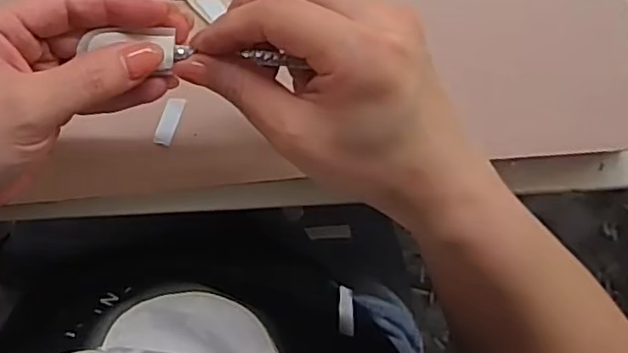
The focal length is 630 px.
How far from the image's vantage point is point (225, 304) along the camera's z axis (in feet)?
1.243

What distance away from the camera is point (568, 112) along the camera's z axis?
1.258 ft

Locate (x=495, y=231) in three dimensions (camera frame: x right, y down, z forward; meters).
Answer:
(0.072, 0.022, 0.291)

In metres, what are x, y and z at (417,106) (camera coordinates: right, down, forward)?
(0.036, -0.026, 0.246)

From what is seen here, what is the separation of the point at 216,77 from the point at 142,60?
3.3cm

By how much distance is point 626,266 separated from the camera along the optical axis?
1209mm

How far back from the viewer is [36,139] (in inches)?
9.32

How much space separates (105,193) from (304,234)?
179 millimetres

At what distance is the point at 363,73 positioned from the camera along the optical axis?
235mm

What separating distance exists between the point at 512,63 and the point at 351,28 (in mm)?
173

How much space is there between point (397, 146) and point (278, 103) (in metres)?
0.049

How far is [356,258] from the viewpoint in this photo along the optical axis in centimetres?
49.4

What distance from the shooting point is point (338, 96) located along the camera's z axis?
239 millimetres

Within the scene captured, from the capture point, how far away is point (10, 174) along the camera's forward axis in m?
0.247

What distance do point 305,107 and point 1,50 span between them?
125 millimetres

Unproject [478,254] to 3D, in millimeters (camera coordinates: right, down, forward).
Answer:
(65, 31, 291)

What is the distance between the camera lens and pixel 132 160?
13.51 inches
